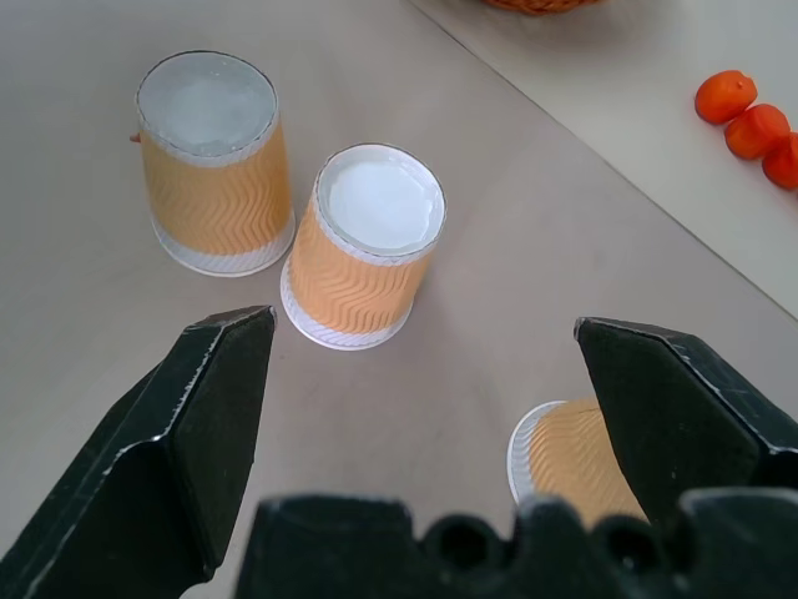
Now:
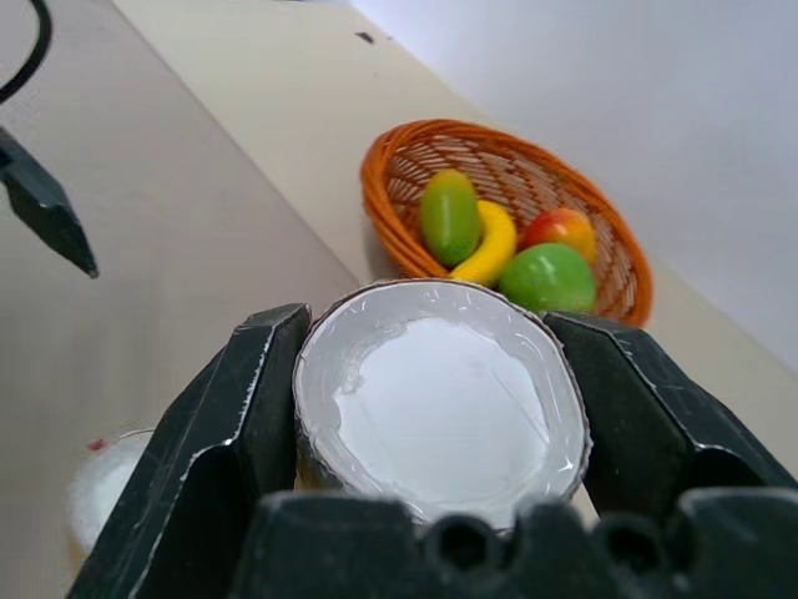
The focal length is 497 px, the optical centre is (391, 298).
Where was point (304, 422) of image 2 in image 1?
moved
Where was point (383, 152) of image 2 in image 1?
out of view
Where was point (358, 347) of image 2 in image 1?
moved
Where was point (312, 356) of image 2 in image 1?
moved
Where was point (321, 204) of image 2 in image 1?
out of view
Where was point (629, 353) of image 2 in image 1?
on the gripper
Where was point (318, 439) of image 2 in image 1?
moved
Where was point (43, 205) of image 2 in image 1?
out of view
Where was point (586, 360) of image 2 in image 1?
on the gripper
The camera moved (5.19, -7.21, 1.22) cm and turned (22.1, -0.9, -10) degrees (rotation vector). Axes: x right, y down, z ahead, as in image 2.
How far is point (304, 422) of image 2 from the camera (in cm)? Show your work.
Match in image 1: it moved, so can't triangulate
Depth ≈ 7.6 cm
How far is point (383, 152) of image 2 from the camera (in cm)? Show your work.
Match in image 1: out of view, so can't triangulate
Depth ≈ 41.8 cm
